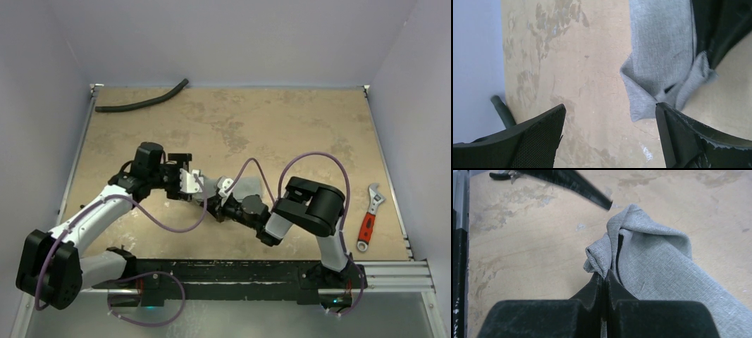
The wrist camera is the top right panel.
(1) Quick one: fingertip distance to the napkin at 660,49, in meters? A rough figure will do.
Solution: 0.11 meters
